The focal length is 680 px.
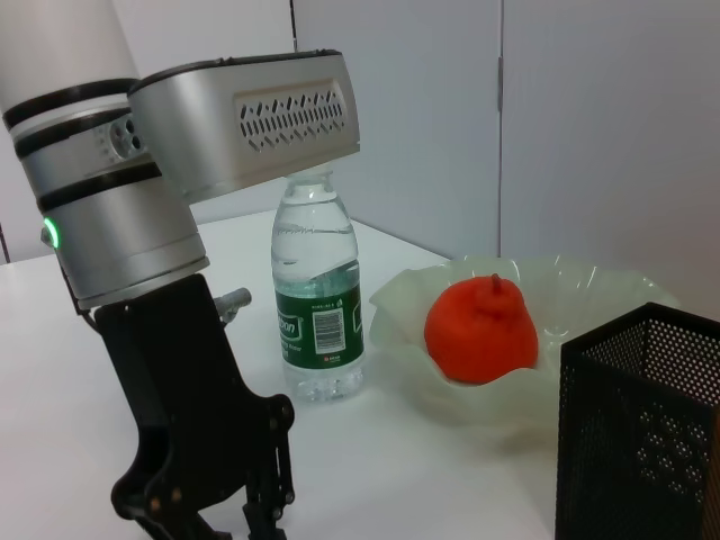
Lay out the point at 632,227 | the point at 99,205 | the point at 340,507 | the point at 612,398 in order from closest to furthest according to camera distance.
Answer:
the point at 99,205 < the point at 612,398 < the point at 340,507 < the point at 632,227

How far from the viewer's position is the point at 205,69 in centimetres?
22.5

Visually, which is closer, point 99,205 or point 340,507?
point 99,205

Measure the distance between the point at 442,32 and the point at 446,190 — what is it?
0.16 m

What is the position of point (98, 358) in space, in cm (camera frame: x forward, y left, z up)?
(57.3, 22.5, -7.3)

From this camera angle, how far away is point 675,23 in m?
0.46

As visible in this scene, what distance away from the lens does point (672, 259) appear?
510 mm

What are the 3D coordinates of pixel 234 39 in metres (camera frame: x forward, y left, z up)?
(0.892, 0.173, 0.301)

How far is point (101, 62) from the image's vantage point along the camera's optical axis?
255mm

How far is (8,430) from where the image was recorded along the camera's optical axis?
0.48 m

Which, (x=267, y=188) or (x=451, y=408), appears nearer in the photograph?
(x=451, y=408)

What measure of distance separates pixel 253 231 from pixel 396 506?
1.880ft

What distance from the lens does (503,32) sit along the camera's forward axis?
1.968 feet

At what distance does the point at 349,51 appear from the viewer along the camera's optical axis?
2.712ft

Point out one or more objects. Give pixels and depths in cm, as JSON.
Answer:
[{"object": "fruit plate", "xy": [563, 295], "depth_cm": 55.6}, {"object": "orange", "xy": [483, 330], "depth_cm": 47.5}, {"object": "bottle", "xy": [320, 297], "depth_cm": 45.3}]

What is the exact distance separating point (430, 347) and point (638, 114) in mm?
229

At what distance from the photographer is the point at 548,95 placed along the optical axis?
57.3cm

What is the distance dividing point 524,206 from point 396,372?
214 millimetres
